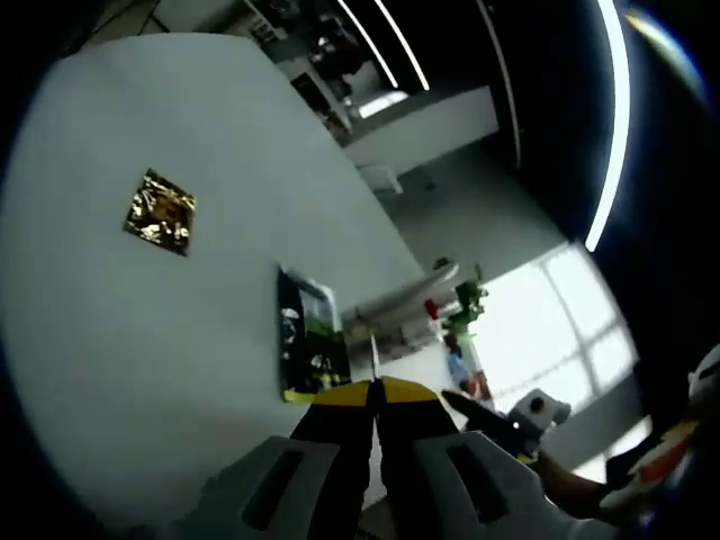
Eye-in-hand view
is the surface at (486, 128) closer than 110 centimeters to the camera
Nope.
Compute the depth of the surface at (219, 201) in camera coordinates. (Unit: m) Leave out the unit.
0.214
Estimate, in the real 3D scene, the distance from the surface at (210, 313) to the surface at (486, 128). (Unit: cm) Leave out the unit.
355.2
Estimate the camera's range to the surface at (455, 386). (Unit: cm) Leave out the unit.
111.8
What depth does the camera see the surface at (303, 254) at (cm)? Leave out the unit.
33.3
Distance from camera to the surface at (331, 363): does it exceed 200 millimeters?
Yep.
